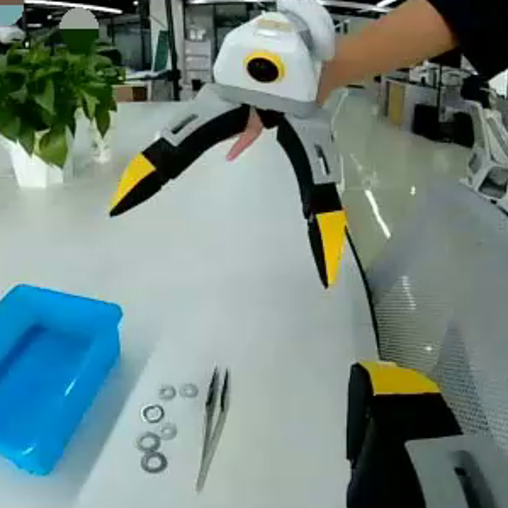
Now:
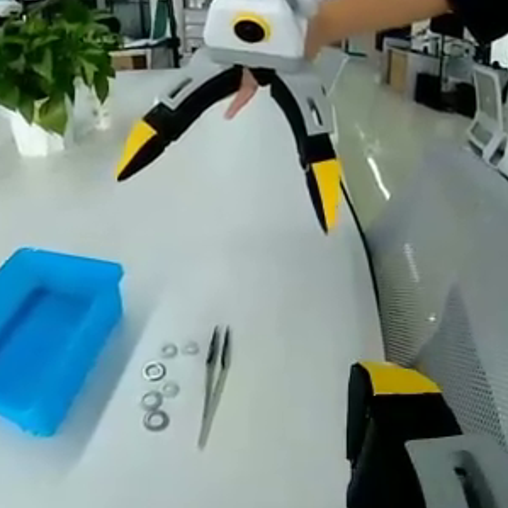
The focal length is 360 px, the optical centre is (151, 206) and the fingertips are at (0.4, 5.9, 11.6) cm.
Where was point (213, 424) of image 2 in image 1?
[211, 467]
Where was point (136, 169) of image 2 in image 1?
[132, 204]
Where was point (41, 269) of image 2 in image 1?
[39, 306]
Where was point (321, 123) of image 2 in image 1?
[329, 171]
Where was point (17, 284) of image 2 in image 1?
[15, 320]
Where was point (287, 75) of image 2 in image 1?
[297, 119]
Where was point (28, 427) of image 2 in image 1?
[23, 465]
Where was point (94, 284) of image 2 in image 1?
[92, 324]
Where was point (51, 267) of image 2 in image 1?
[49, 305]
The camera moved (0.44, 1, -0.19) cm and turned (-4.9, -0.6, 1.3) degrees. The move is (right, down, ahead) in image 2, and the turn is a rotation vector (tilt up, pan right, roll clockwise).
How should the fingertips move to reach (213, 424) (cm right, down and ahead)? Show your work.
In image 1: (211, 467)
Lens distortion: too large to triangulate
Depth ≈ 22.5 cm
Right of the camera ≈ 4.5 cm
Down from the camera ≈ 15.9 cm
From the fingertips = (right, down, depth) − fingertips = (4.5, 15.9, 22.5) − (0.4, 5.9, 11.6) = (4.1, 10.0, 10.9) cm
Between the fingers? no
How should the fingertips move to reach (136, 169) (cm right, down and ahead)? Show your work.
In image 1: (132, 204)
Lens distortion: small
Without the rotation = (132, 204) rotated by (4.9, 0.6, -1.3) degrees = (135, 174)
Disparity in y = 174 − 169 = 5 px, too small to triangulate
Depth ≈ 27.9 cm
Right of the camera = (x − centre x) × depth / focal length = (136 − 151) × 27.9 / 360 = -1.2 cm
Down from the camera = (y − centre y) × depth / focal length = (169 − 206) × 27.9 / 360 = -2.9 cm
From the fingertips = (right, down, depth) − fingertips = (-1.2, -2.9, 27.9) − (0.4, 5.9, 11.6) = (-1.6, -8.8, 16.3) cm
Between the fingers? no
